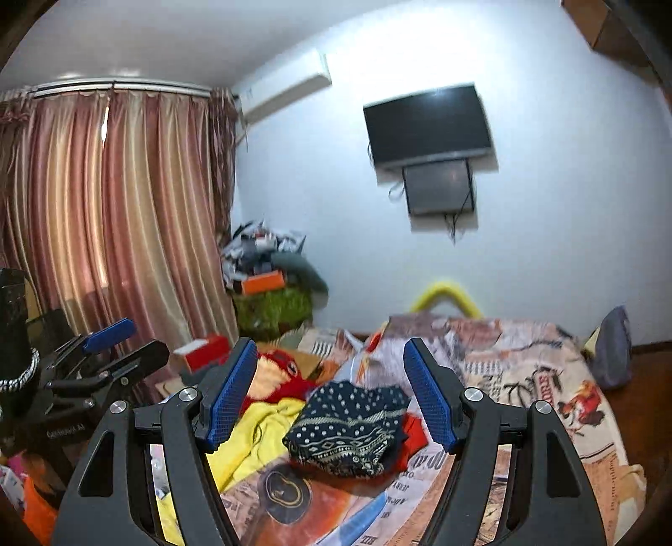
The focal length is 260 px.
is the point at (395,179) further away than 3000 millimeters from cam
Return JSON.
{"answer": false}
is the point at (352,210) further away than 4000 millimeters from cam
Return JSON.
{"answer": false}
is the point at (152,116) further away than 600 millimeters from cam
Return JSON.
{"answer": true}
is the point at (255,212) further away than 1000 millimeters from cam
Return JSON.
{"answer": true}
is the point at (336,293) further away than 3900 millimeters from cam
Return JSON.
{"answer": false}
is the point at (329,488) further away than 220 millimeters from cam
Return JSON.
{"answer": true}
